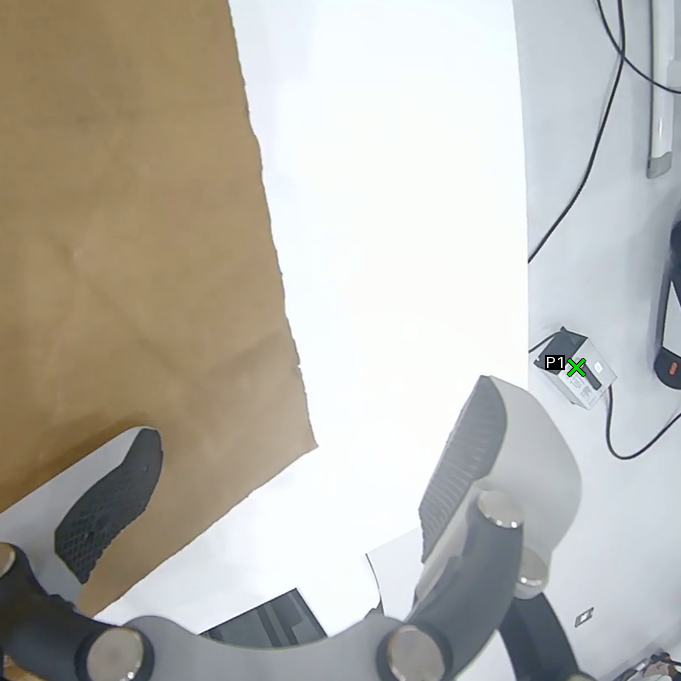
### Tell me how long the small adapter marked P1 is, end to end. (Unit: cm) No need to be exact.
22

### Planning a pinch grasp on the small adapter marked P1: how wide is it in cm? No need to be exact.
15

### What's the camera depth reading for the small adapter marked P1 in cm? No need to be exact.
103

